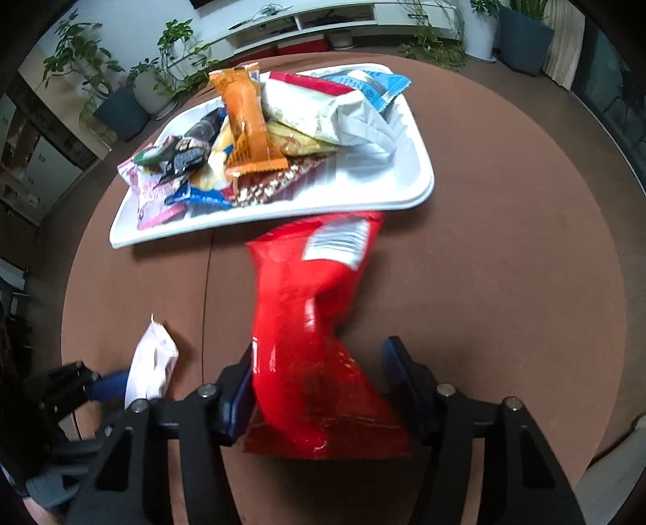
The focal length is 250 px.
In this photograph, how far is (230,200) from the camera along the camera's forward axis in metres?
0.160

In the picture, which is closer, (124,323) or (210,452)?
(210,452)

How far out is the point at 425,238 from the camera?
0.140 metres

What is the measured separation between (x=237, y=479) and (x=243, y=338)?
0.311 feet

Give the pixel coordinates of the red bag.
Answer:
(311, 307)

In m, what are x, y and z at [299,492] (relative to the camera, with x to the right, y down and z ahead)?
(-0.014, 0.121, 0.102)

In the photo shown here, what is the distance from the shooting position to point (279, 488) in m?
0.104

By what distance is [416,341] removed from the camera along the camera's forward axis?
0.398ft

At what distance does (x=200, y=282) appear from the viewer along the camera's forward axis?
0.538 feet

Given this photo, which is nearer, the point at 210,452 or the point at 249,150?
the point at 210,452

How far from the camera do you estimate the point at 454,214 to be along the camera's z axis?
0.141 meters

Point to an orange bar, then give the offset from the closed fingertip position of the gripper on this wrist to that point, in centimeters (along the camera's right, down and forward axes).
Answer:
(246, 121), offset (-5.4, -14.6, 1.0)

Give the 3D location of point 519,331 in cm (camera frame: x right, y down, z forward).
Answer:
(11.4, 3.0, 10.8)

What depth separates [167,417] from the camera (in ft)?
0.210

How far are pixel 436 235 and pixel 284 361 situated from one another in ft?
0.379

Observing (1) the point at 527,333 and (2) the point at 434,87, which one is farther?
(2) the point at 434,87

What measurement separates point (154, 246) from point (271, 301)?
178 mm

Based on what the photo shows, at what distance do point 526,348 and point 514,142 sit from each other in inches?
7.29

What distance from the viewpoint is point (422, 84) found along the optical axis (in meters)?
0.200
